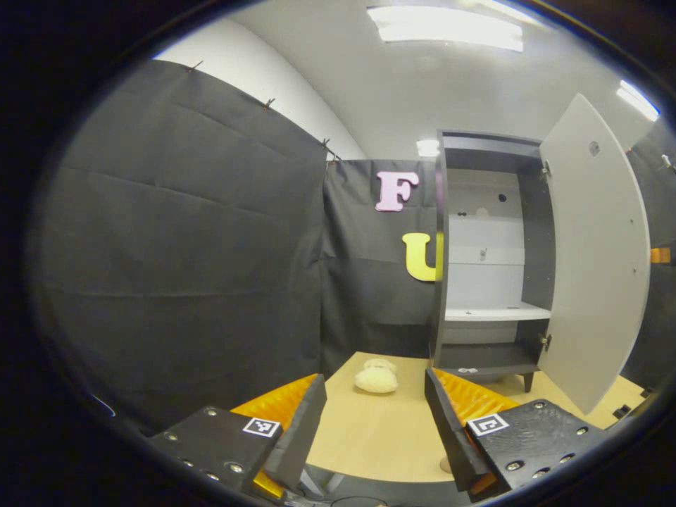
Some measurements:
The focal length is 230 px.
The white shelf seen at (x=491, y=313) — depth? Close to 52.9 cm.
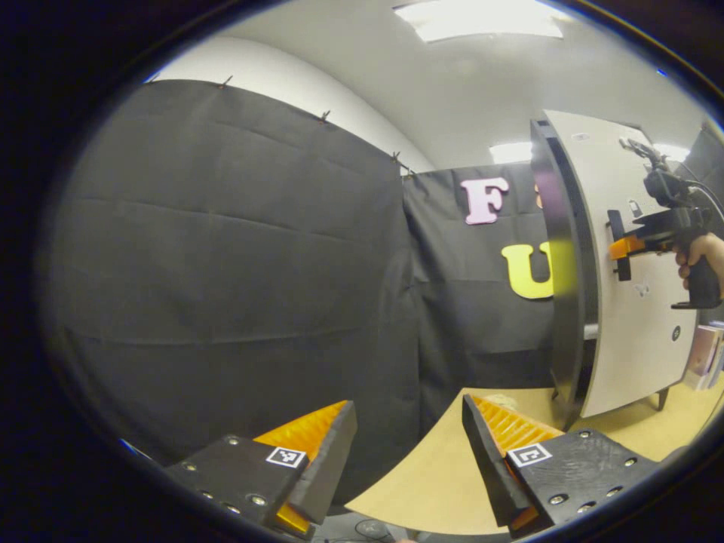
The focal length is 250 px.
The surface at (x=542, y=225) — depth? Close to 100.9 cm.
